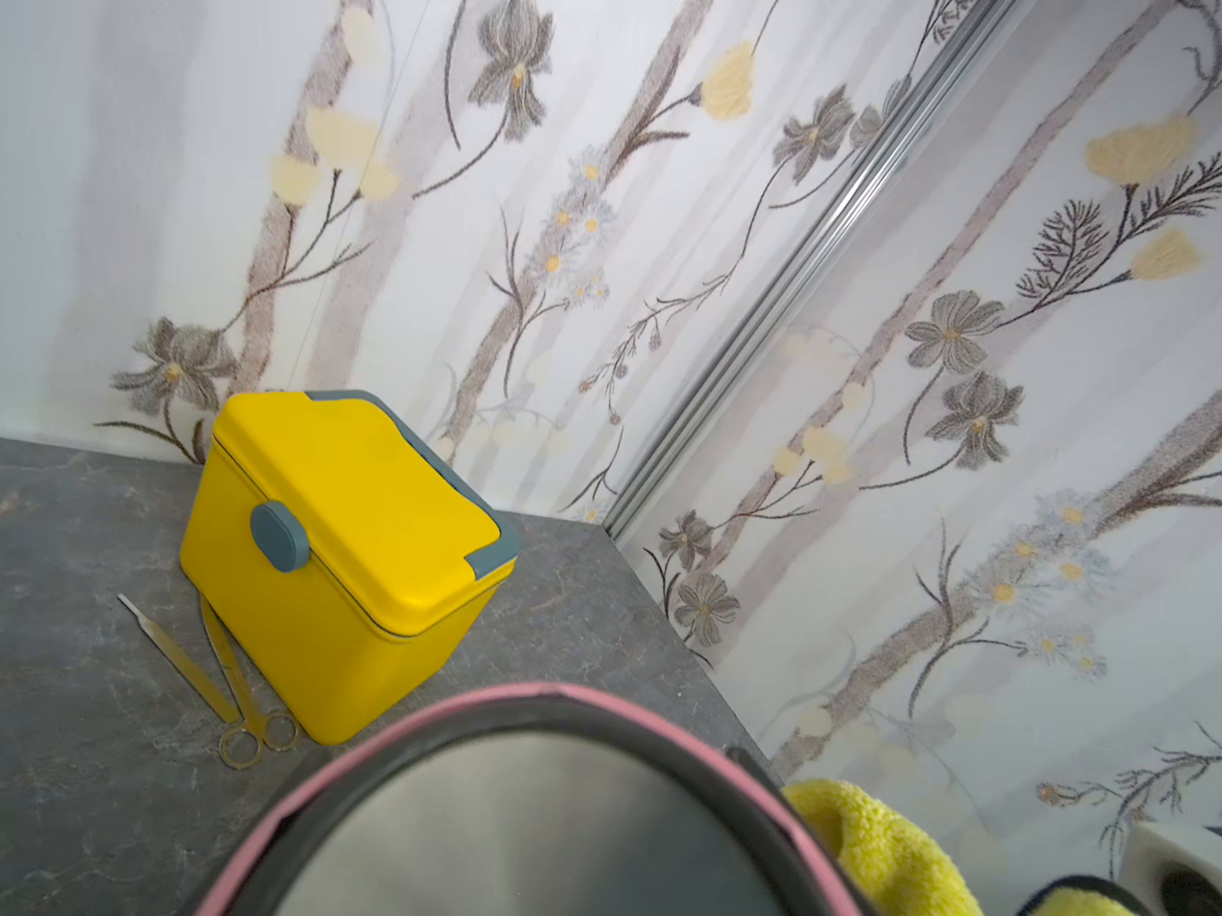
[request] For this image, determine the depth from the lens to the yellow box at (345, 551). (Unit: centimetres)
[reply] Depth: 33 centimetres.
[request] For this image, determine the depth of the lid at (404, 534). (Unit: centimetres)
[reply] Depth: 37 centimetres.
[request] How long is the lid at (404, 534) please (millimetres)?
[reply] 206 millimetres, roughly.
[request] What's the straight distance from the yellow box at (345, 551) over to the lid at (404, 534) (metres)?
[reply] That's roughly 0.05 metres.
